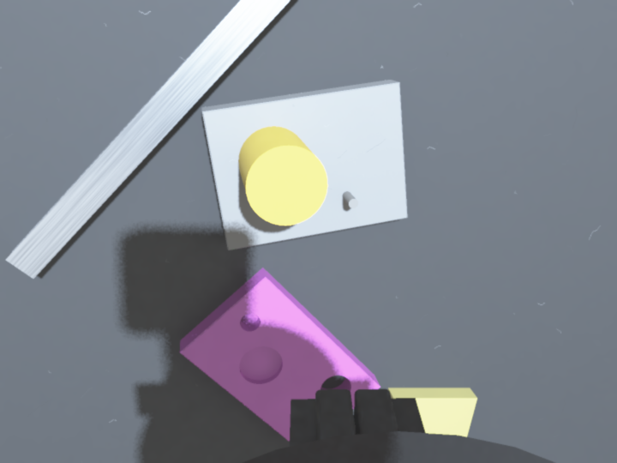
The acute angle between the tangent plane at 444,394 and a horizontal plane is 88 degrees.
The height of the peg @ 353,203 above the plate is 1.1 cm.
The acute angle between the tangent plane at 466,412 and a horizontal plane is 0 degrees.
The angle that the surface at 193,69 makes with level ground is 0 degrees.
